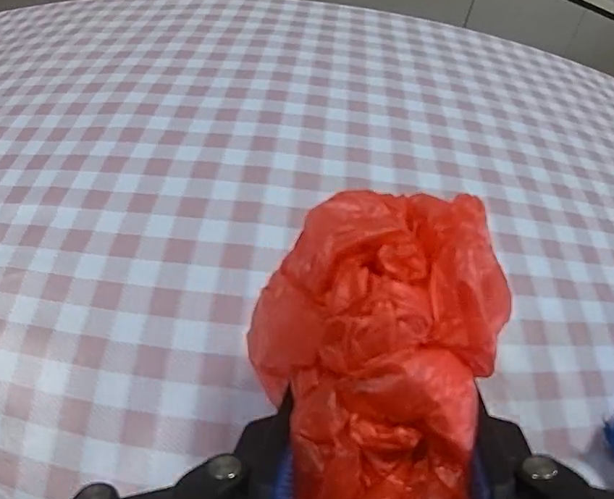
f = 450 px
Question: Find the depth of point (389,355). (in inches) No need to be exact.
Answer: 3 in

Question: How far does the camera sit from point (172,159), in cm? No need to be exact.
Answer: 25 cm

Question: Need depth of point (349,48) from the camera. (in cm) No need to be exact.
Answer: 37 cm

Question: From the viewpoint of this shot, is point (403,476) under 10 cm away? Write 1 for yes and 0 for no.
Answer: 1

